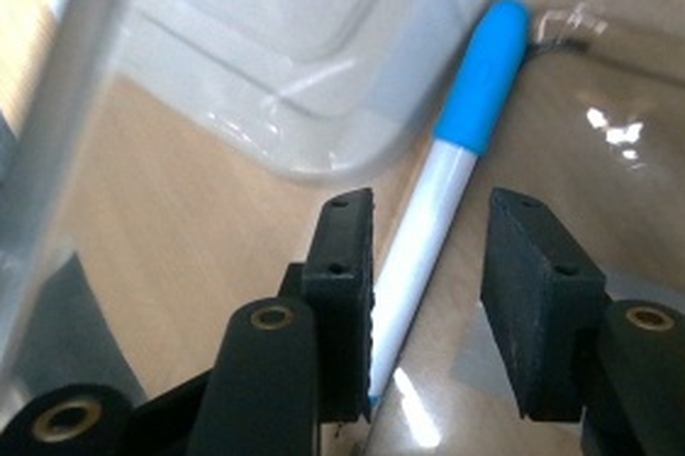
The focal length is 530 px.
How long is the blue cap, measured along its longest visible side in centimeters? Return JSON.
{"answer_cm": 4.7}
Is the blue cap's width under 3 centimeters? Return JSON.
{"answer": true}
